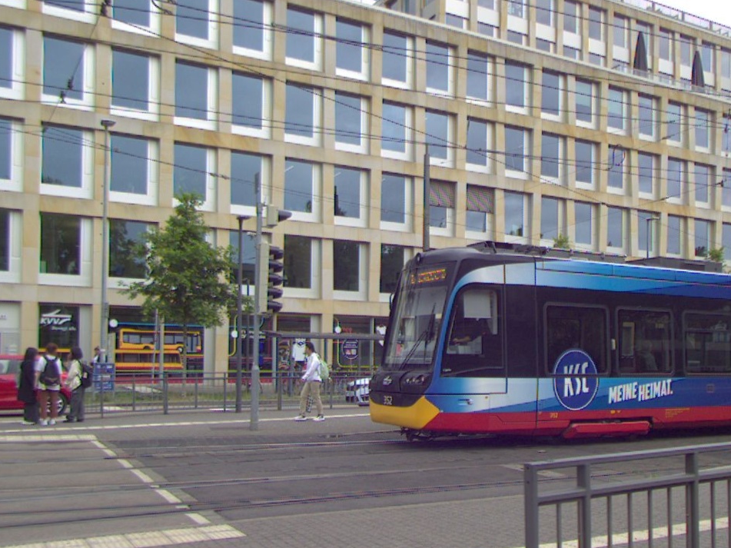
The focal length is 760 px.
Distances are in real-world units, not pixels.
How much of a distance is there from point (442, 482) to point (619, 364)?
249 inches

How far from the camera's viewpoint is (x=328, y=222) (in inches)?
1543

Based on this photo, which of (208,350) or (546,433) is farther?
(208,350)

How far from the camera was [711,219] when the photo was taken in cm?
5260

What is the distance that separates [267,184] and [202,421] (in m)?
23.4

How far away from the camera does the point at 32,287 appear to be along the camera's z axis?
32667mm

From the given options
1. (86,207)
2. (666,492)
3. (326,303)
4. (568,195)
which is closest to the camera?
(666,492)

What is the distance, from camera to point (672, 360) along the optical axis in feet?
47.6

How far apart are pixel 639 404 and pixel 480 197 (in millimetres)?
30625

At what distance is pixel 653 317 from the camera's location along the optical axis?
17678mm

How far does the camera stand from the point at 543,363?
13.1 m

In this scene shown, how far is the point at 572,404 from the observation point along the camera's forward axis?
1329 centimetres

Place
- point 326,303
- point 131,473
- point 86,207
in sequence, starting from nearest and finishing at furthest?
point 131,473 → point 86,207 → point 326,303

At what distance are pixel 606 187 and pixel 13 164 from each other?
33902mm

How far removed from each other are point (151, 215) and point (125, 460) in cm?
2583

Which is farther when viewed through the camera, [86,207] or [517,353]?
[86,207]

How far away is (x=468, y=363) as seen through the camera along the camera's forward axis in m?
12.7

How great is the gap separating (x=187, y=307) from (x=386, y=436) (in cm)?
1684

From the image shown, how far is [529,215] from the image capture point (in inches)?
1780

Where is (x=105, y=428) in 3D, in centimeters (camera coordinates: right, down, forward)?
(-495, 284, 1451)

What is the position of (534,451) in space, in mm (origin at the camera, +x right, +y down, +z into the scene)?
(2723, 2735, 11846)

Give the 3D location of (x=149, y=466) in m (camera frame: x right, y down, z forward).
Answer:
(-2.84, 2.45, 9.95)

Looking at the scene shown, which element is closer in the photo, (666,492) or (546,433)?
(666,492)
